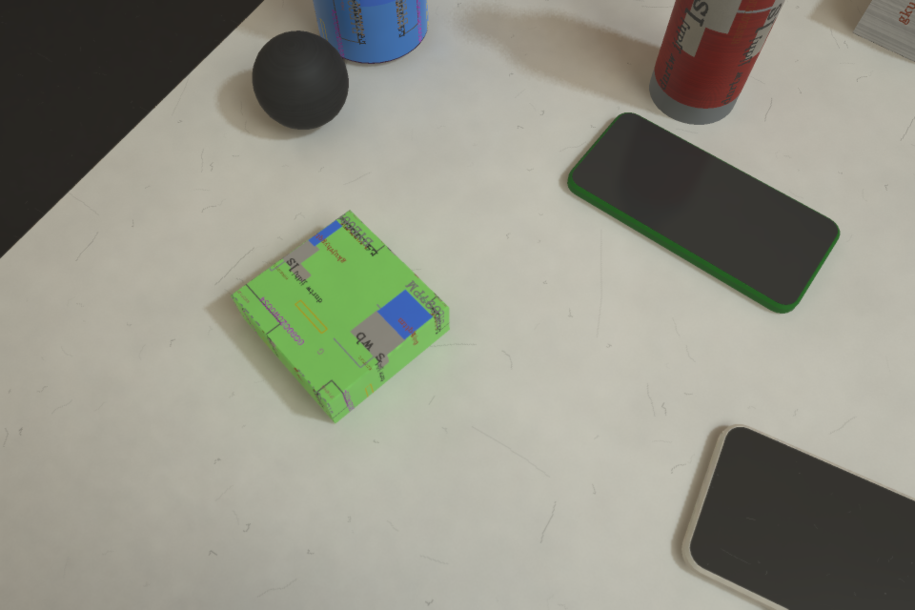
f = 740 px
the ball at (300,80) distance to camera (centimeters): 41.6
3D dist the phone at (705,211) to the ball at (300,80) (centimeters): 24.2
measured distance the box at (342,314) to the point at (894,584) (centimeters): 28.5
